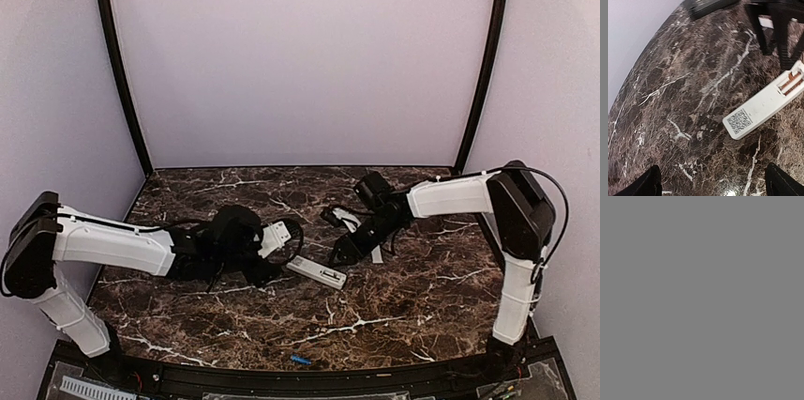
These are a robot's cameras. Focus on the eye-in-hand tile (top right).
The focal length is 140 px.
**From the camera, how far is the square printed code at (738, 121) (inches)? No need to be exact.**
about 7 in

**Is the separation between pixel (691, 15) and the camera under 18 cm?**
yes

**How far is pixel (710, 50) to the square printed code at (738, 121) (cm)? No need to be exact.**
about 17 cm

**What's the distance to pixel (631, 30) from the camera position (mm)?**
about 415 mm

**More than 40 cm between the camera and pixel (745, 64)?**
no

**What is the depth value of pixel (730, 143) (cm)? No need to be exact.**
about 20 cm

